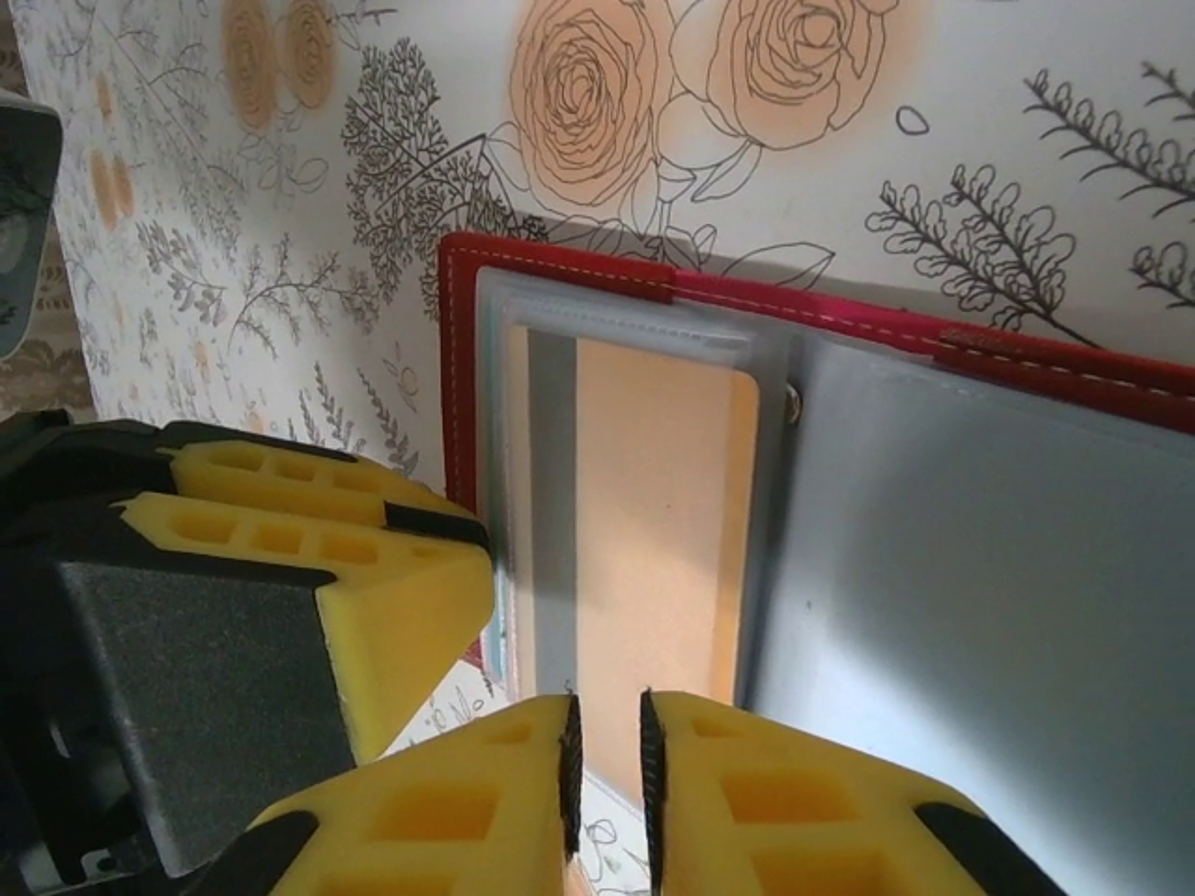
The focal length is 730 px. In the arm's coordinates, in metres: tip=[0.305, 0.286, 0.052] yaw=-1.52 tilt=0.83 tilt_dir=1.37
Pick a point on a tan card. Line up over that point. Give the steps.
Tan card: pixel (645, 523)
Where the gripper would land: (754, 638)
Error right in the picture ≈ -0.021 m
Error up in the picture ≈ 0.015 m
Picture right, in the arm's axes = (cos(yaw), sin(yaw)) = (cos(-1.52), sin(-1.52)) = (0.051, -0.999)
Picture up, in the arm's axes = (-sin(yaw), cos(yaw)) = (0.999, 0.051)
Move = error right · picture right + error up · picture up = -0.021 · (0.051, -0.999) + 0.015 · (0.999, 0.051) = (0.014, 0.022) m
Target = tip + move = (0.305, 0.286) + (0.014, 0.022) = (0.319, 0.308) m
Length of the move = √(0.014² + 0.022²) = 0.026 m
Lined up already (within 0.02 m)? 0.026 ≥ 0.02, so no
